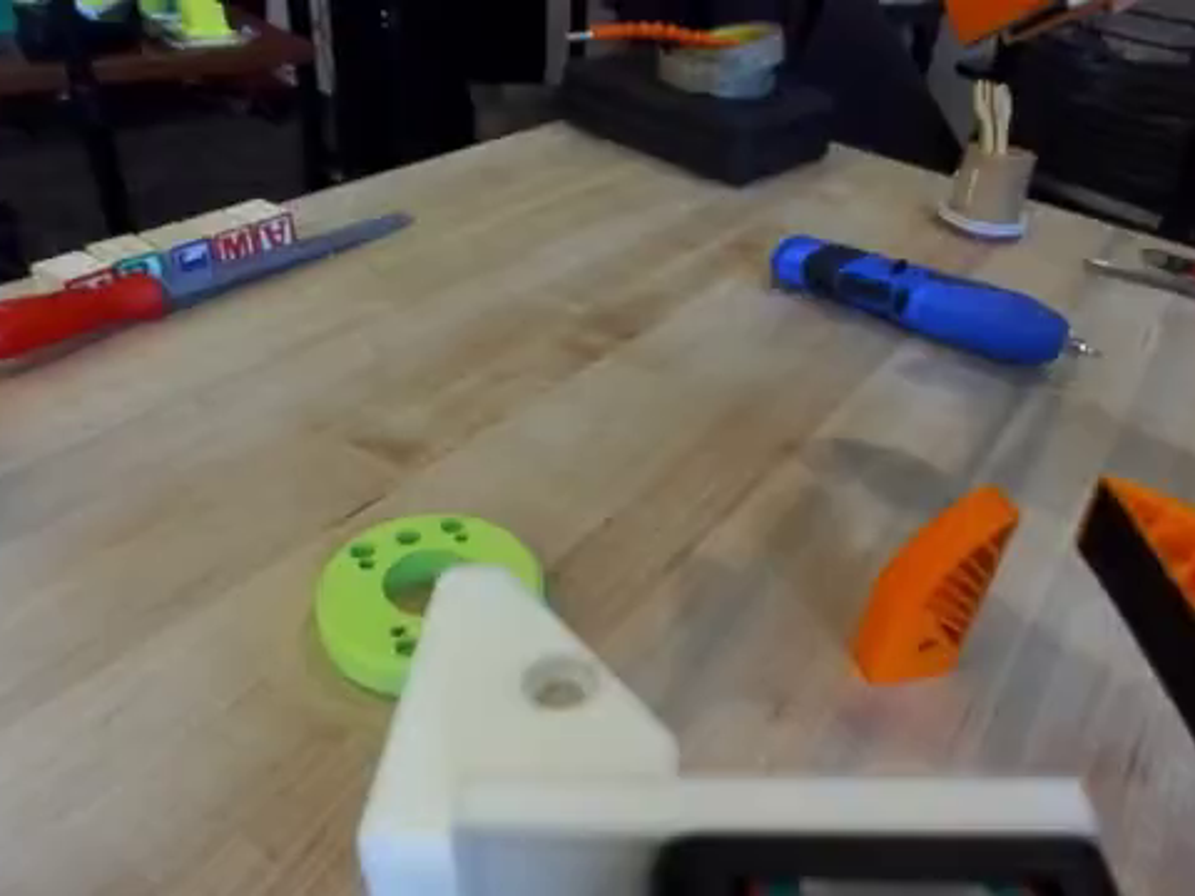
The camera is 28.4cm above the table.
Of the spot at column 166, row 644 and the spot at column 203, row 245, the spot at column 166, row 644 is lower.
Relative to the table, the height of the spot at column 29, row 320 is 2.5cm.
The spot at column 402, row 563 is 1.7cm above the table.
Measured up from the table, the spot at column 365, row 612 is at 1.9cm.
